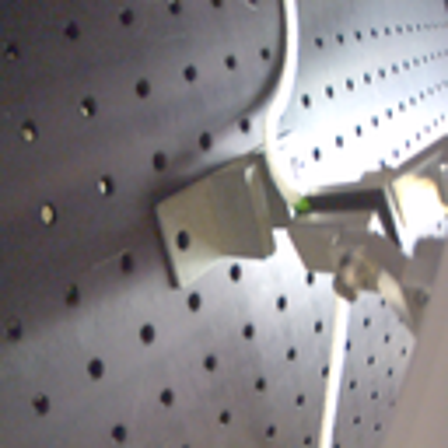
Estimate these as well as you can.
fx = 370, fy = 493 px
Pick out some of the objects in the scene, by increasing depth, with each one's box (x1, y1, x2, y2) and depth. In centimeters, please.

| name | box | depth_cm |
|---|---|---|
| perforated metal panel | [0, 0, 448, 448] | 14.0 |
| metal bracket | [158, 154, 290, 287] | 15.6 |

